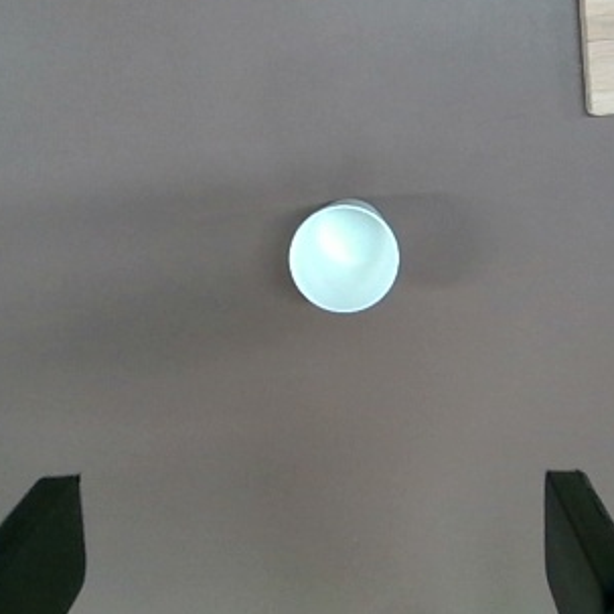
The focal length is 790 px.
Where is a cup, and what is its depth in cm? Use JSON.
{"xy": [345, 256], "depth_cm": 56.1}
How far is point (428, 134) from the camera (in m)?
0.605
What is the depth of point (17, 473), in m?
0.672
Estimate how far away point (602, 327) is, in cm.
62.6
